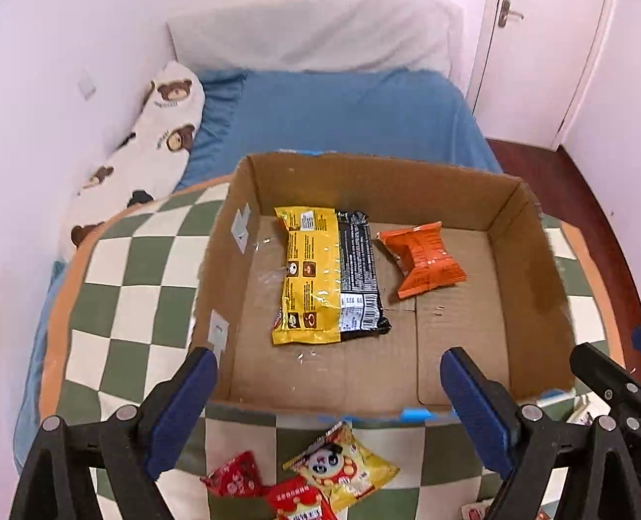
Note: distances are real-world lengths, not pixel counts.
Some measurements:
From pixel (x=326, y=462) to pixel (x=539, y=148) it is 254.3 cm.
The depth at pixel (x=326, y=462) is 25.7 cm.
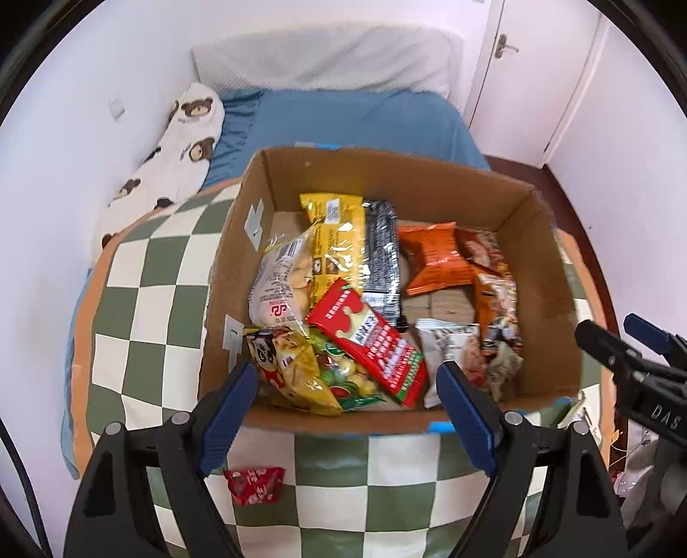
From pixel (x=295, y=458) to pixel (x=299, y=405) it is 8.2 cm.
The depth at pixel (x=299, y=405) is 21.3 cm.
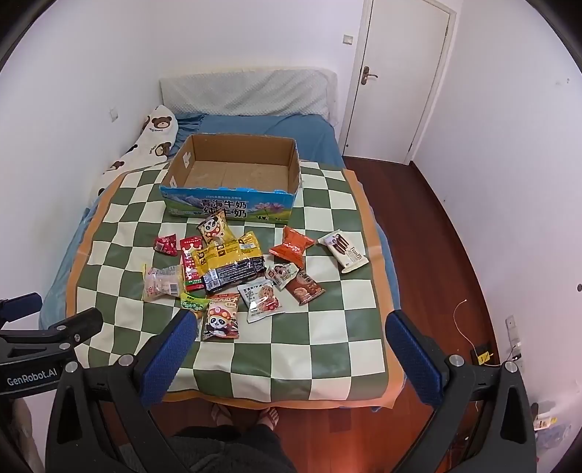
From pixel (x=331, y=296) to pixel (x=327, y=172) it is 45.1 cm.
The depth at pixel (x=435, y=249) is 161.1 cm.
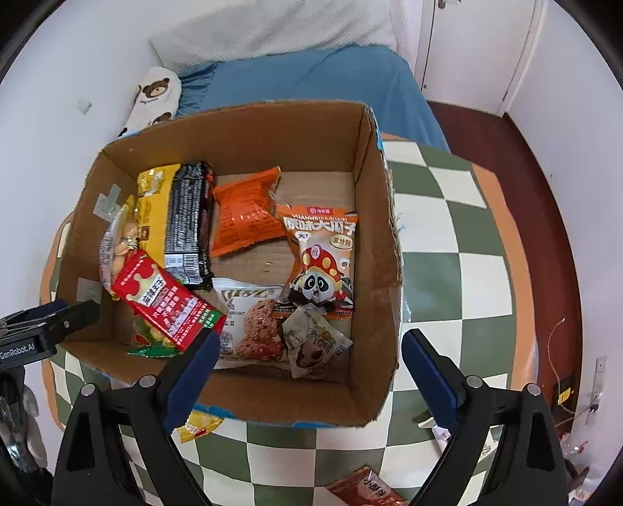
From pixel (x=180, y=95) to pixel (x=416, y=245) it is 152.7 cm.
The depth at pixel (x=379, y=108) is 79.3 cm.
